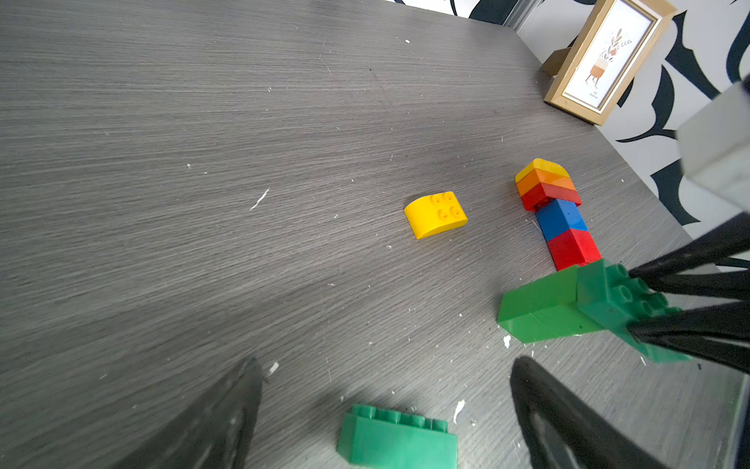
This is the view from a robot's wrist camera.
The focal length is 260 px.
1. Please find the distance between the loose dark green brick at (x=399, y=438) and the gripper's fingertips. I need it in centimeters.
7.3 cm
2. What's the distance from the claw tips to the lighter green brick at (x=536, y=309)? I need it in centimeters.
15.9 cm
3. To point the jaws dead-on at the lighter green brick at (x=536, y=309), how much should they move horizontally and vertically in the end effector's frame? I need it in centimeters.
right by 11.8 cm, down by 5.7 cm
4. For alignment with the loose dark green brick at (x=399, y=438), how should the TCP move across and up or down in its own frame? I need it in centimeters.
right by 0.9 cm, down by 7.1 cm
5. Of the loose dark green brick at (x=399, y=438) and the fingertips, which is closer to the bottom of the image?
the loose dark green brick at (x=399, y=438)
